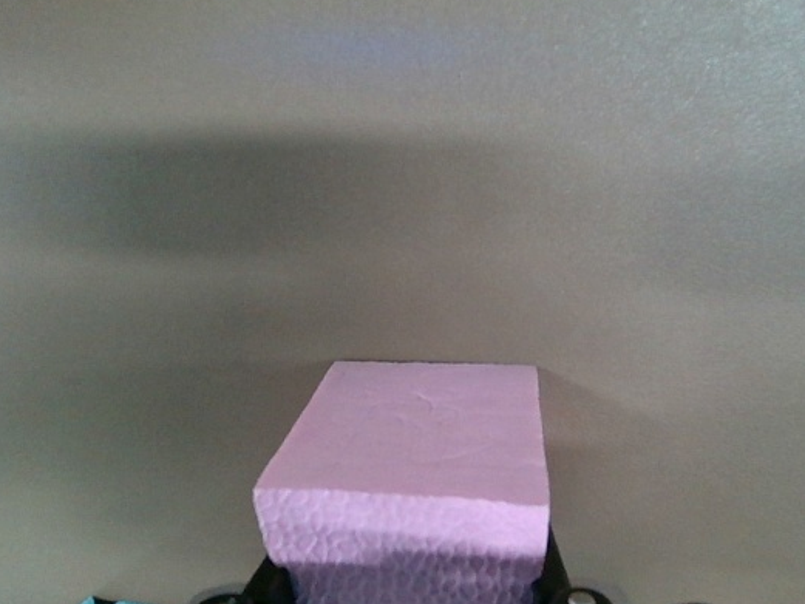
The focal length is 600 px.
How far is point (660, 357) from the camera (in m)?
0.166
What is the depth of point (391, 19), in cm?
14.5
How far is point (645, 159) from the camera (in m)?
0.149
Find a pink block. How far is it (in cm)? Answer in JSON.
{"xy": [404, 496], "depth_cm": 11.4}
